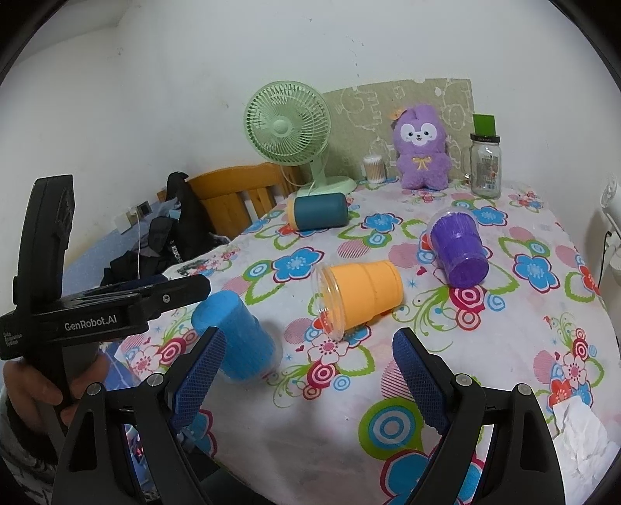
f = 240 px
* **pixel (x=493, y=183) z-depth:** 37.5 cm.
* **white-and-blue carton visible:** False.
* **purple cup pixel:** (x=460, y=249)
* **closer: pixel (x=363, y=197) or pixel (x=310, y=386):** Pixel (x=310, y=386).
